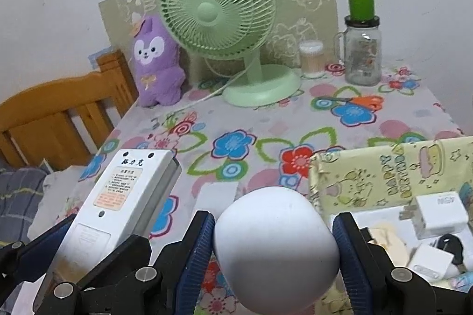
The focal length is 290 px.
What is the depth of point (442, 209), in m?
0.268
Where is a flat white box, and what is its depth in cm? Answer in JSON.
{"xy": [215, 195], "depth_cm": 35.3}
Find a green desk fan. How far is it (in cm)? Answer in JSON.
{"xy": [220, 13], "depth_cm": 42.0}
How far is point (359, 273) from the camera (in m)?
0.079
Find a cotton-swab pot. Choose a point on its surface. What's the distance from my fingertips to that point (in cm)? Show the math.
Where the fingertips would meet: at (276, 225), depth ≈ 12.9 cm
Cotton-swab pot: at (311, 59), depth ≈ 61.2 cm
Forward = object depth − fingertip depth = 61.2 − 12.9 = 48.3 cm
Right of the fingertips ≈ 8.1 cm
Down from the fingertips ≈ -22.8 cm
Straight-line distance = √(forward² + right² + down²) = √(48.3² + 8.1² + (-22.8)²) = 54.0 cm
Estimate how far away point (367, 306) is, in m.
0.068
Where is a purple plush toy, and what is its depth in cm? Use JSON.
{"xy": [157, 59], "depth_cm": 59.5}
